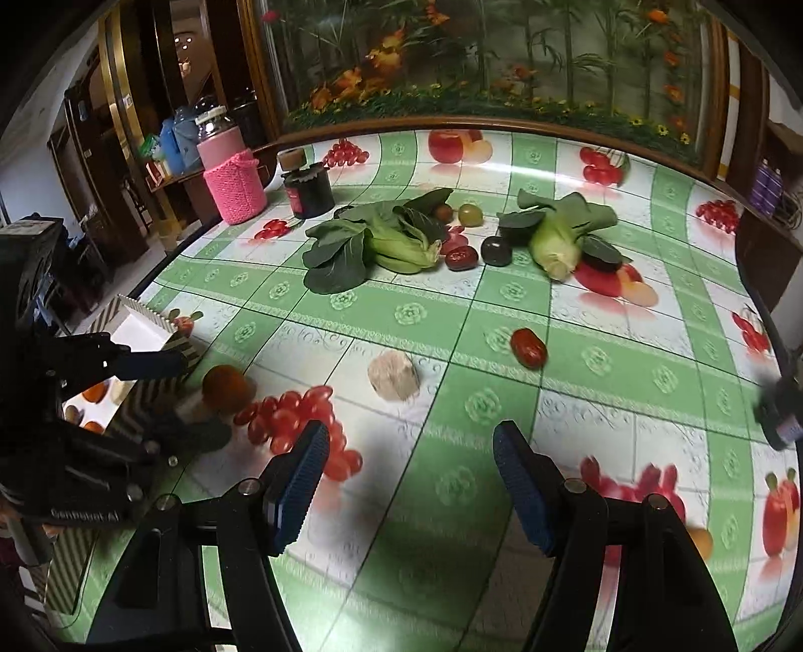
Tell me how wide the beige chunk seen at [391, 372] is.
Close to 2.5 cm.

